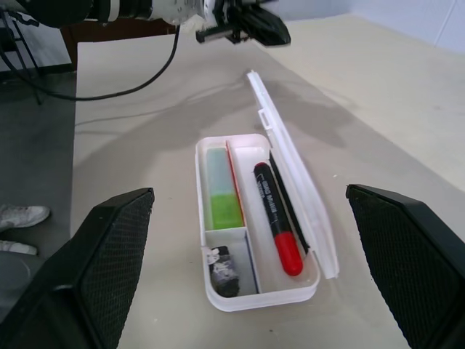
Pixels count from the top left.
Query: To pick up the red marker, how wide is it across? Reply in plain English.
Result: Approximately 16 mm.
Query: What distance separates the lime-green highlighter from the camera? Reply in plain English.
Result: About 260 mm.
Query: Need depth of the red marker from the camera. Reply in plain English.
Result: Roughly 231 mm.
